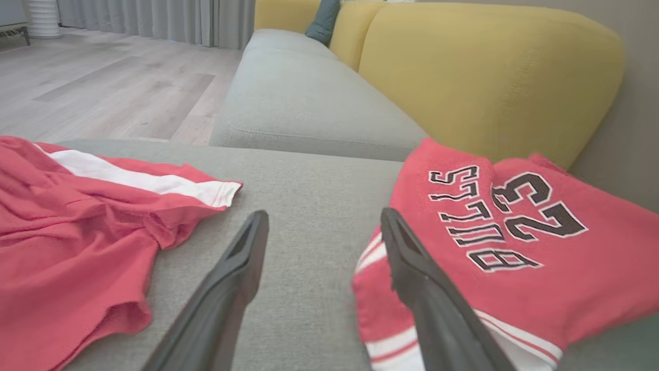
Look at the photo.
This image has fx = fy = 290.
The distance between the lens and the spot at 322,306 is 8.6 in.
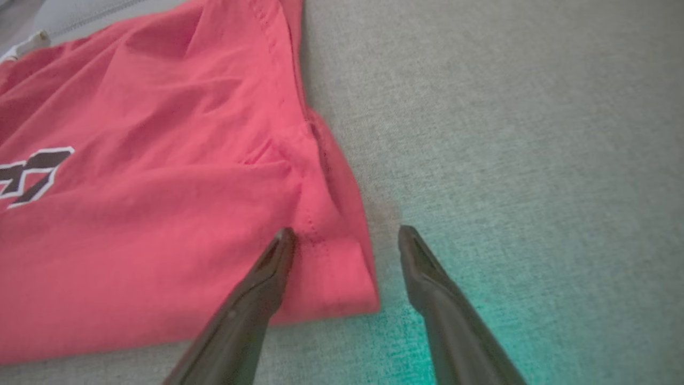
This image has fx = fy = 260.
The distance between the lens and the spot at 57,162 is 5.3 in.
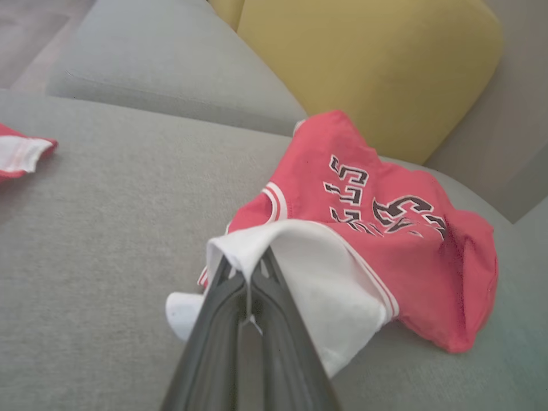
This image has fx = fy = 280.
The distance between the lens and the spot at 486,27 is 23.2 in.
